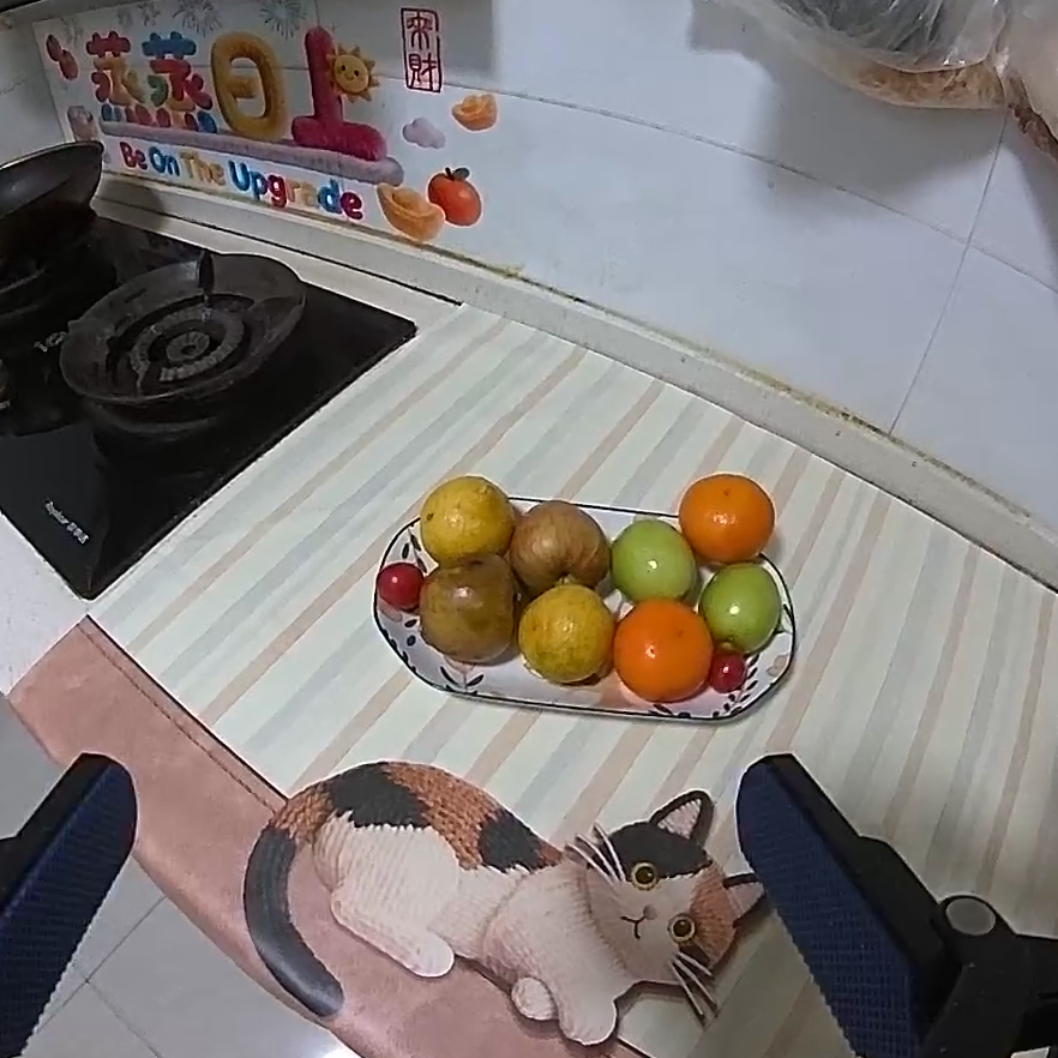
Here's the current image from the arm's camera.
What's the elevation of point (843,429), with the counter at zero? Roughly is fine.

Roughly 4 cm

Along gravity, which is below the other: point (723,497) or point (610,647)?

Point (610,647)

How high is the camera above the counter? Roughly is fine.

Roughly 42 cm

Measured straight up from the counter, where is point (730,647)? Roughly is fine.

Roughly 3 cm

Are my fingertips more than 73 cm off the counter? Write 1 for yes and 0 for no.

0

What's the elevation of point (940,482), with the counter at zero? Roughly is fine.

Roughly 4 cm

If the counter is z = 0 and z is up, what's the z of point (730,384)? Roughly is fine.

Roughly 3 cm

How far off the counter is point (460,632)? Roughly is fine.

Roughly 5 cm

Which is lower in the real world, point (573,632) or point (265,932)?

Point (265,932)

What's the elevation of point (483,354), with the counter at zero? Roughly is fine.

Roughly 0 cm

